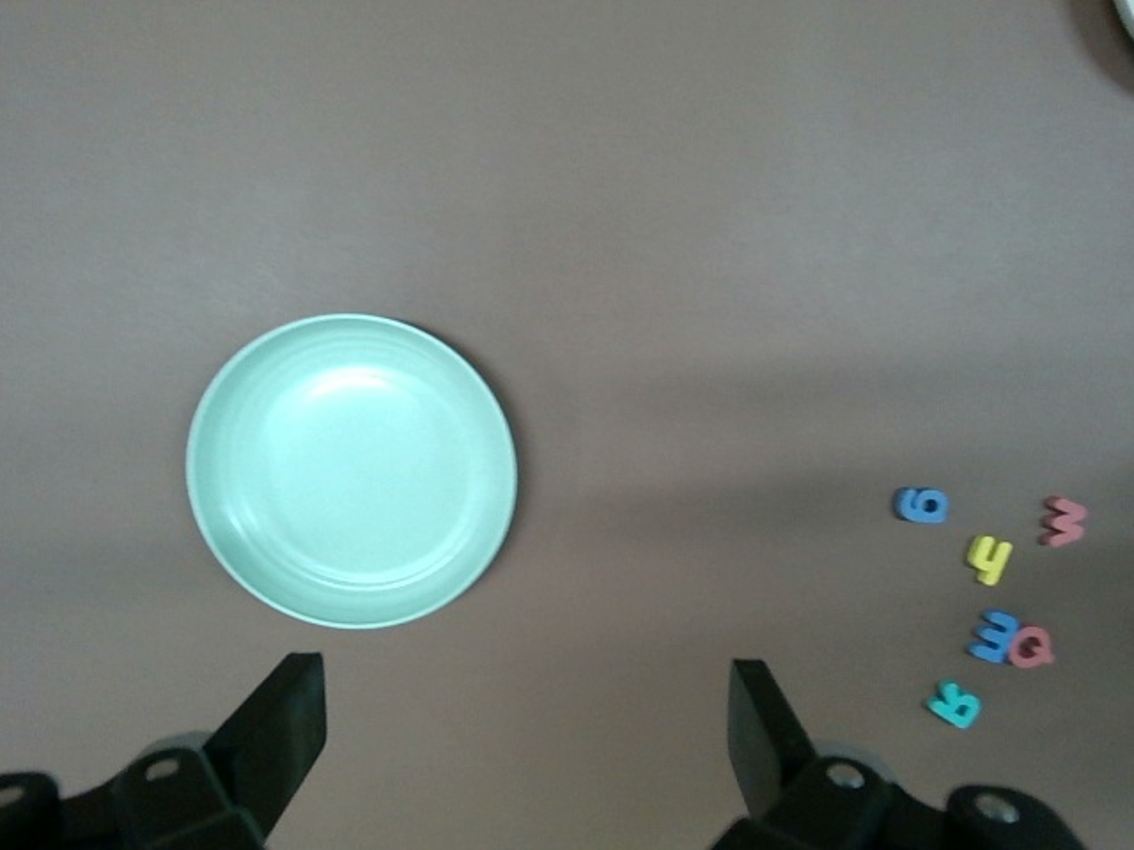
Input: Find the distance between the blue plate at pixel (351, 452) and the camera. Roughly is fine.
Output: 44 cm
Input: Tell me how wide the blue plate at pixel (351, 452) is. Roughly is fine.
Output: 20 cm
